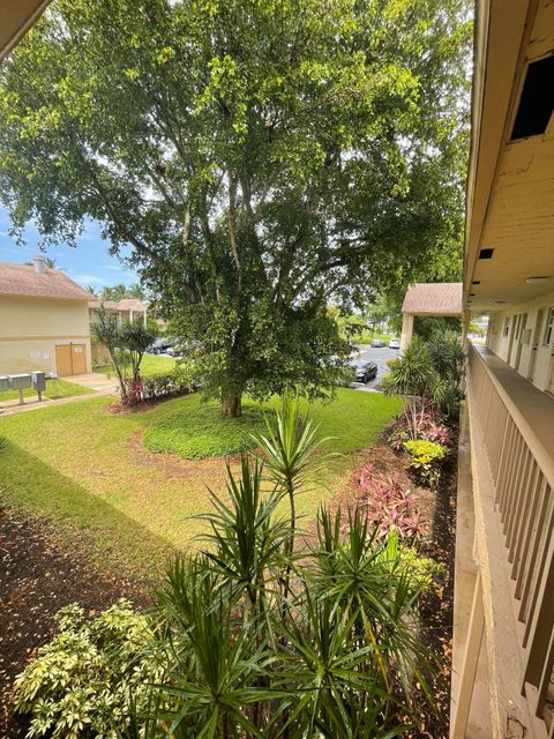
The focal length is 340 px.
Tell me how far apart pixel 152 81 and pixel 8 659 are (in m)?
8.14

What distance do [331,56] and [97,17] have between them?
12.5 ft

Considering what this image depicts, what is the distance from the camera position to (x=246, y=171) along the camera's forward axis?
20.3 feet

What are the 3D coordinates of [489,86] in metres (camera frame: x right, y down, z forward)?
(0.83, -1.10, 1.33)

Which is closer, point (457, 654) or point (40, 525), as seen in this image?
point (457, 654)

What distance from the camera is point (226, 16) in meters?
5.30

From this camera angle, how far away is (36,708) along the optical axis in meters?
2.38

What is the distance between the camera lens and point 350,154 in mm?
7020

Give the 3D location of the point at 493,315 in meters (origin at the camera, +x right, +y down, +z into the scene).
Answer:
(11.13, -2.76, 17.62)

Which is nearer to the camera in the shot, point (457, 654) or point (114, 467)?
point (457, 654)

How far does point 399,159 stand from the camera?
6000mm

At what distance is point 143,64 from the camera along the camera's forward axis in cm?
554

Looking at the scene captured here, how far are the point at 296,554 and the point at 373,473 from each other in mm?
5541

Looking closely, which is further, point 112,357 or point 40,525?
point 112,357

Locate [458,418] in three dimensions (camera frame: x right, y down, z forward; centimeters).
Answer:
(582, 157, 1097)

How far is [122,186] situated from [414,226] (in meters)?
6.80

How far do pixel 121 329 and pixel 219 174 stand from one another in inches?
277

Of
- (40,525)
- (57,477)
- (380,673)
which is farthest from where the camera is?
(57,477)

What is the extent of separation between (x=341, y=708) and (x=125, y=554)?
4.15 metres

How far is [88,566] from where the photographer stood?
4.43 m

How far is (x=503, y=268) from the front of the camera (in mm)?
4758

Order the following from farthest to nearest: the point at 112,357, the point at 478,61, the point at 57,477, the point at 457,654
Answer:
the point at 112,357, the point at 57,477, the point at 457,654, the point at 478,61

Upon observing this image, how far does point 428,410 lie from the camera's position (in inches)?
378
